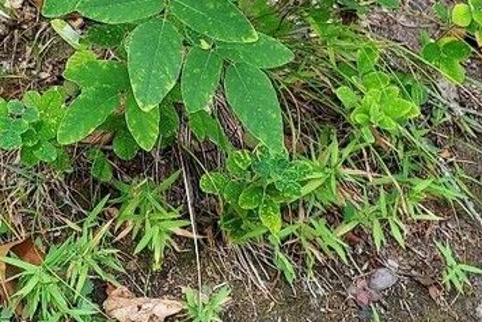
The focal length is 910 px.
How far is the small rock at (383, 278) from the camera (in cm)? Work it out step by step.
Edge pixels: (368, 279), (397, 279)
True size ≈ 2.1 cm
Size in the image = 397 - 368 = 29 px
Depth = focal length × true size / size in the image = 910 × 2.1 / 29 = 65.9 cm
